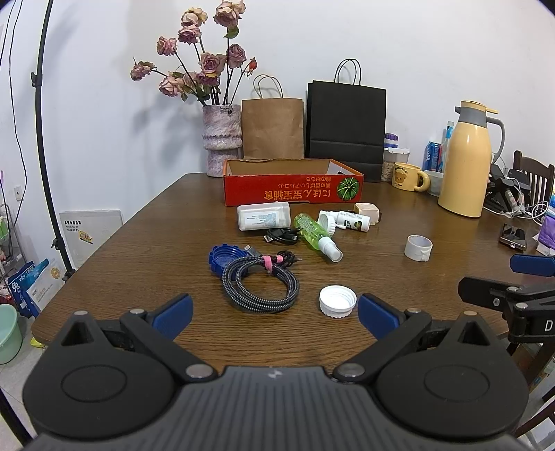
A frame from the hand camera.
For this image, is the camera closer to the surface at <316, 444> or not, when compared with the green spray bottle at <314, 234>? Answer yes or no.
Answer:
yes
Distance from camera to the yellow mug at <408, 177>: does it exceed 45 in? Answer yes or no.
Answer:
no
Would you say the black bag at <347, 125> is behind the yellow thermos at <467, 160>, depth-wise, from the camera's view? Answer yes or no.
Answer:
yes
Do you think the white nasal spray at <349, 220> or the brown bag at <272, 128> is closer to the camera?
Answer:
white nasal spray
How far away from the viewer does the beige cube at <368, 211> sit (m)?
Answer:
0.481
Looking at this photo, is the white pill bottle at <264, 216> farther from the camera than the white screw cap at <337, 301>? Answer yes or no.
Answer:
yes
